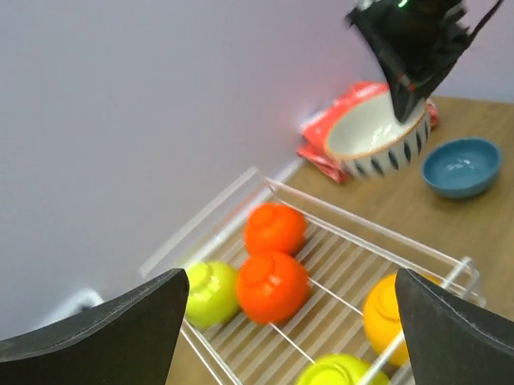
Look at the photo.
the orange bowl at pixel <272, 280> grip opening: 100 millimeters
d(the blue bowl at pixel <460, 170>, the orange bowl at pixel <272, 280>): 349 millimeters
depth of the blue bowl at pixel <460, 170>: 596 millimeters
